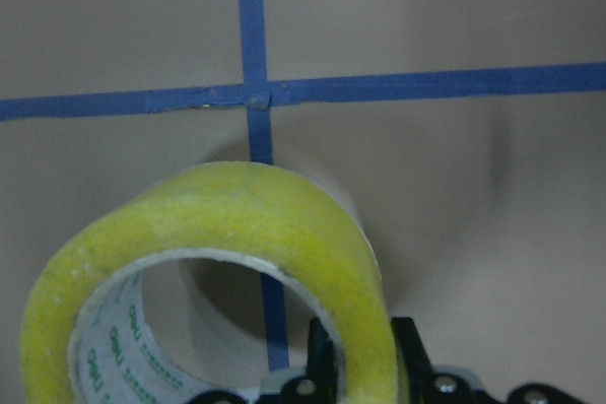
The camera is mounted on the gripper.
I need to line up with the tape. How far sideways (m)?

left: 0.081 m

Give me the depth of the tape. [m]

0.139 m

